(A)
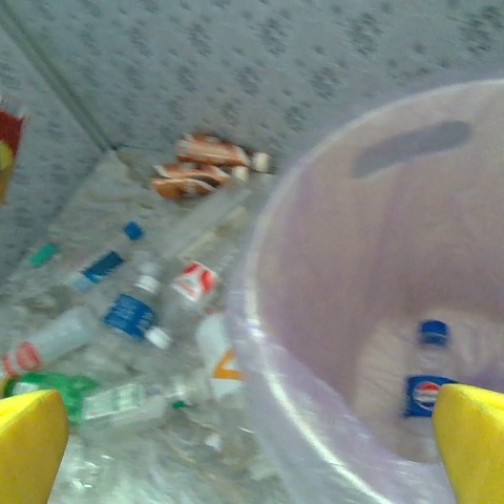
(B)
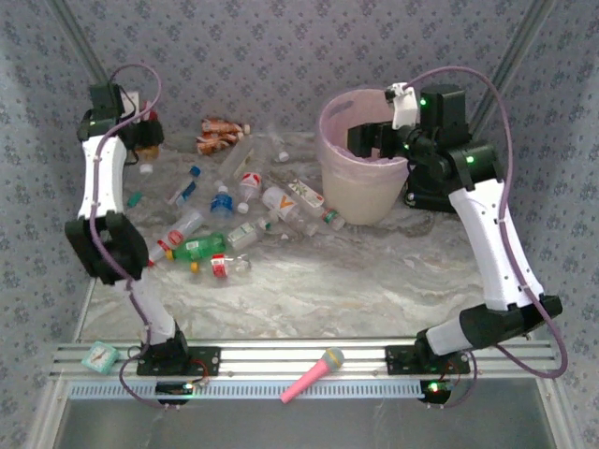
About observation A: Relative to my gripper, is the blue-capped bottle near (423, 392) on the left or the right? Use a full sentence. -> For alignment with the blue-capped bottle near (423, 392), the direction of travel is right.
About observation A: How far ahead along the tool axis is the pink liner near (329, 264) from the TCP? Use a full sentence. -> The gripper's remaining advance to be level with the pink liner near (329, 264) is 0.224 m.
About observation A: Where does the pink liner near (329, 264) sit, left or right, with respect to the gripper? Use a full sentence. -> Horizontally, the pink liner near (329, 264) is offset from the gripper to the right.
